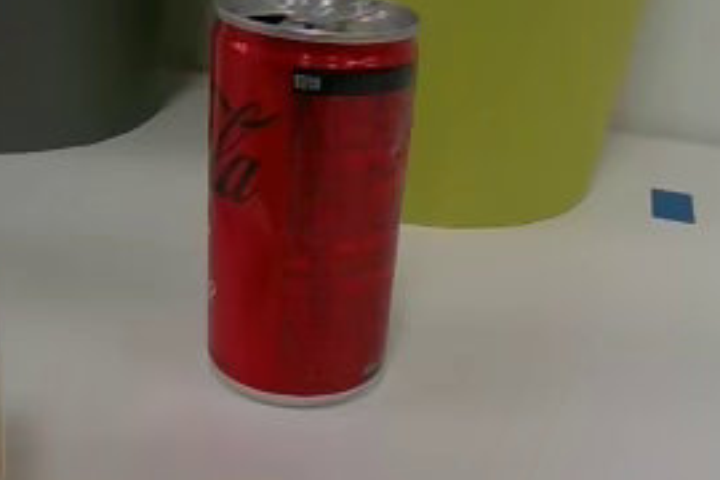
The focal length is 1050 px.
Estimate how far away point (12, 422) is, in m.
0.276
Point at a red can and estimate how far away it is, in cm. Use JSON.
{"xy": [310, 124], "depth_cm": 25.1}
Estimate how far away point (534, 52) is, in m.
0.388
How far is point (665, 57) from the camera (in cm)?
54.3
